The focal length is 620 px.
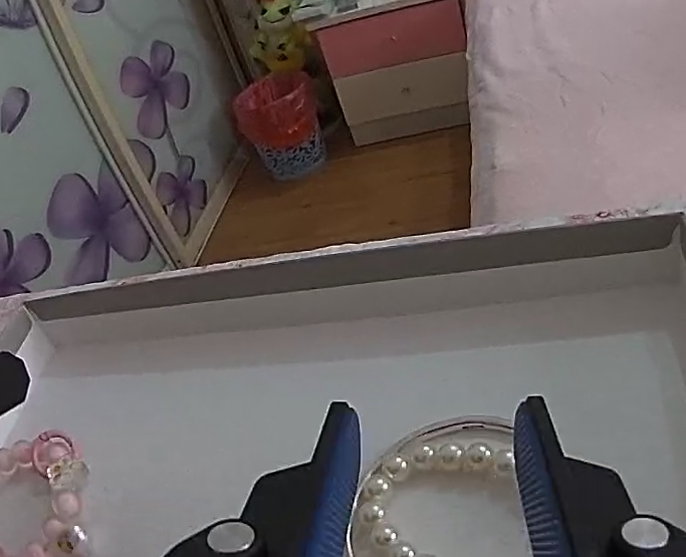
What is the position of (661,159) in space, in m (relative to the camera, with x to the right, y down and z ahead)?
(0.435, -0.166, 0.762)

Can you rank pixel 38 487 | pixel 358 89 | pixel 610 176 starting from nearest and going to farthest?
pixel 38 487 < pixel 610 176 < pixel 358 89

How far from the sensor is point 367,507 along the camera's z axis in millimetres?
185

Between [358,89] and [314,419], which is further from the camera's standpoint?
[358,89]

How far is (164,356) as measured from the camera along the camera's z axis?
0.929 feet

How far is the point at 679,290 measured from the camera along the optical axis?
19.9 cm

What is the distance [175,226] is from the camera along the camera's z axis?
5.628 feet

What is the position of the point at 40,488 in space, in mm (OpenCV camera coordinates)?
(-138, 93, 244)

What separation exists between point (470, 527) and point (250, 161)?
2070 millimetres

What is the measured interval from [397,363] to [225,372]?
0.077 m

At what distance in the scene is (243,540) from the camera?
0.077 metres

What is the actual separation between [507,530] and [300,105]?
177.2cm

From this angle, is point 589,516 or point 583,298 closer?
point 589,516

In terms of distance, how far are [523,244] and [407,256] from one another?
45 mm

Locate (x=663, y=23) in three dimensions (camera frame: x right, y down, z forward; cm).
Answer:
(63.9, -52.5, 106.4)

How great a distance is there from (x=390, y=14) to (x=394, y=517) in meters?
1.692

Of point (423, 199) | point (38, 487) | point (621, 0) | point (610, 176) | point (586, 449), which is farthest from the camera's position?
point (423, 199)

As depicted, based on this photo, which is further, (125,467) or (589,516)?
(125,467)

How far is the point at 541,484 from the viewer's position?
3.43 inches

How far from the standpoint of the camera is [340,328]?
10.08 inches

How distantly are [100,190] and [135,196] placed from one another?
0.422 ft

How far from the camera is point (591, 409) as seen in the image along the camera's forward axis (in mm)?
189

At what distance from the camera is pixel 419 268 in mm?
239
